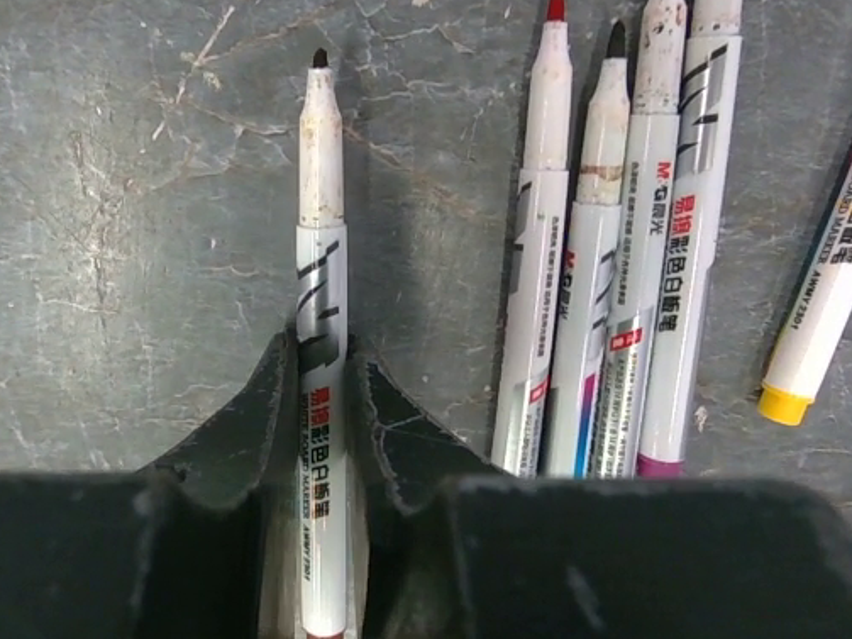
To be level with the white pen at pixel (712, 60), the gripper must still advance 35 mm.
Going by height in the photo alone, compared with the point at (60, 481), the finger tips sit higher.
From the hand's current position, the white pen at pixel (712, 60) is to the right.
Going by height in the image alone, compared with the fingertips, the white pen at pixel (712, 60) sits higher.
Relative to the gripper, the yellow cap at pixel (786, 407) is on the right.
